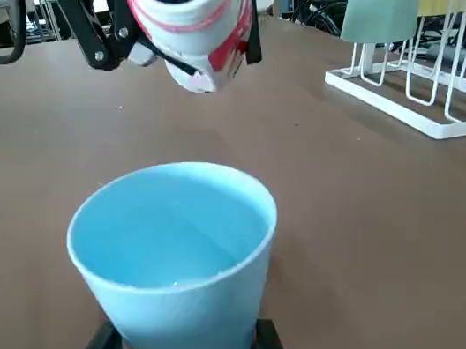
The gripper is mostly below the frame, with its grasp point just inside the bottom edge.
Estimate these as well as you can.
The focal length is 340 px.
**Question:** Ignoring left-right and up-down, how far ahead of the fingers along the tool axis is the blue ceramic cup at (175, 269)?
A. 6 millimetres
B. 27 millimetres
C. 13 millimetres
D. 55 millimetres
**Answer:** B.

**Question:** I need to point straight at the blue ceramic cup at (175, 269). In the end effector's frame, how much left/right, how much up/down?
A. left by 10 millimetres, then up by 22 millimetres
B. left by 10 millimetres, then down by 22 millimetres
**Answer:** A.

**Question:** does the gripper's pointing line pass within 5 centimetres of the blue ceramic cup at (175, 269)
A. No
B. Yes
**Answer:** B.

